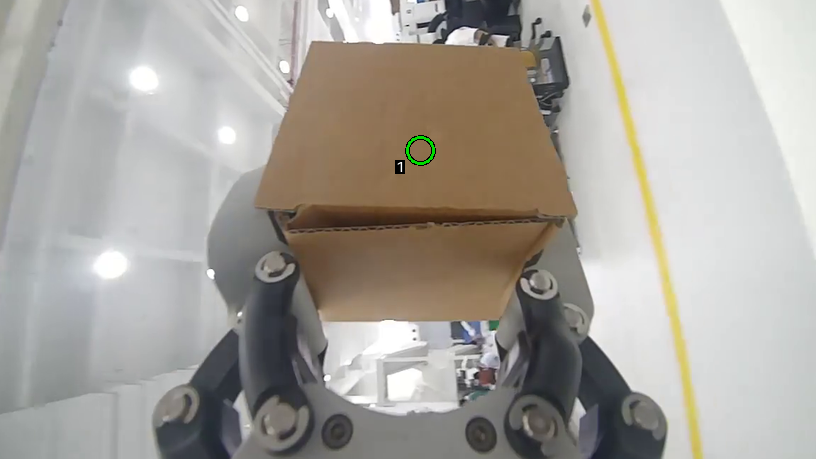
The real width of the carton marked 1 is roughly 8.3 cm.
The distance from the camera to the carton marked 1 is 9.7 cm.
